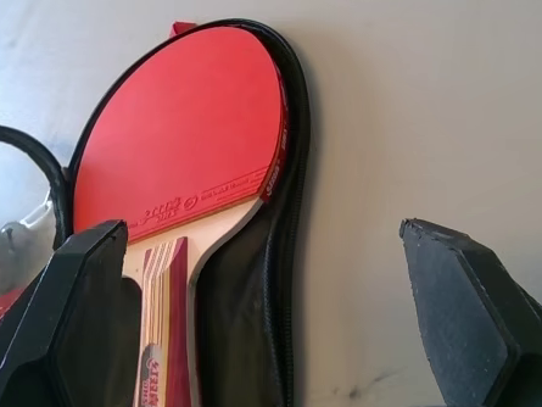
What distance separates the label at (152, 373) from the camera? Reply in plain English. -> The distance from the camera to the label at (152, 373) comes out to 187 mm.
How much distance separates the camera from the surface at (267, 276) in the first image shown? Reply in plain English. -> The depth of the surface at (267, 276) in the first image shown is 199 mm.
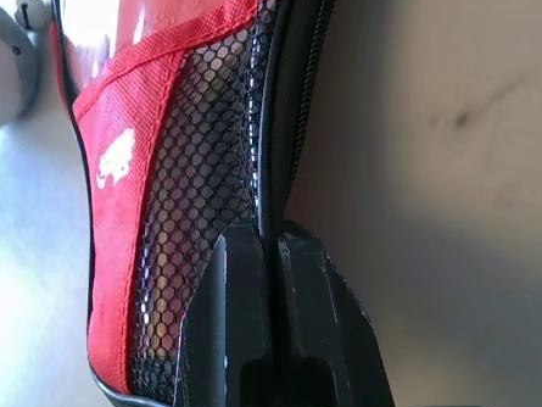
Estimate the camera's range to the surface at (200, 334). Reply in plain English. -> The range from the camera to the surface at (200, 334) is 86 mm.
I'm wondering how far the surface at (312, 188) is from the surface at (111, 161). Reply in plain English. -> The surface at (111, 161) and the surface at (312, 188) are 68 mm apart.
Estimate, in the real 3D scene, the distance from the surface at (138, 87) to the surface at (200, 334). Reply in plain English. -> The direct distance between the surface at (138, 87) and the surface at (200, 334) works out to 98 mm.
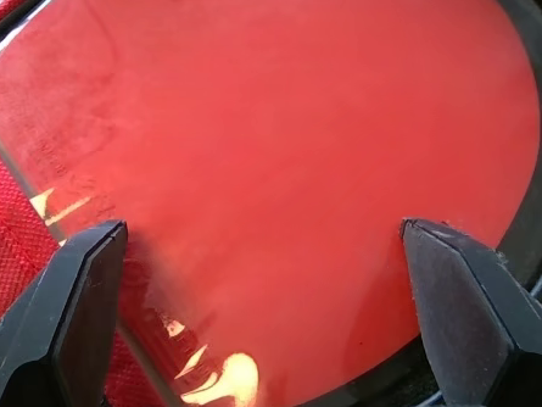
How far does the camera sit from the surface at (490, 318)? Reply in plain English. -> The surface at (490, 318) has a depth from the camera of 80 mm.
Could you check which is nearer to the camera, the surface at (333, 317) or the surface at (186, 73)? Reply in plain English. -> Looking at the surface at (333, 317) and the surface at (186, 73), what sits nearer the lens is the surface at (333, 317).
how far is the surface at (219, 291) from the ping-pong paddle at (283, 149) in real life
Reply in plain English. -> In the real scene, the ping-pong paddle at (283, 149) and the surface at (219, 291) are separated by 42 mm, point to point.
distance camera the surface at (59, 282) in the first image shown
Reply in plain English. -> The surface at (59, 282) in the first image shown is at a depth of 88 mm.
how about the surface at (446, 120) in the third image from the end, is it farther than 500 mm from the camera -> No
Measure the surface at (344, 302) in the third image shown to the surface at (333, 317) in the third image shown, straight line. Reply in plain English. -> Straight-line distance, the surface at (344, 302) in the third image shown to the surface at (333, 317) in the third image shown: 4 mm.
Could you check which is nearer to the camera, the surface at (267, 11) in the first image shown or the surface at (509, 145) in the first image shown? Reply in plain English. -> Looking at the surface at (267, 11) in the first image shown and the surface at (509, 145) in the first image shown, the camera sits closer to the surface at (509, 145) in the first image shown.
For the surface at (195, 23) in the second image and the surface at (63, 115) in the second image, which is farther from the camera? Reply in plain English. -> Of the surface at (195, 23) in the second image and the surface at (63, 115) in the second image, the one farther from the camera is the surface at (63, 115) in the second image.
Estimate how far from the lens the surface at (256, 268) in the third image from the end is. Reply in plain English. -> The depth at the surface at (256, 268) in the third image from the end is 203 mm.
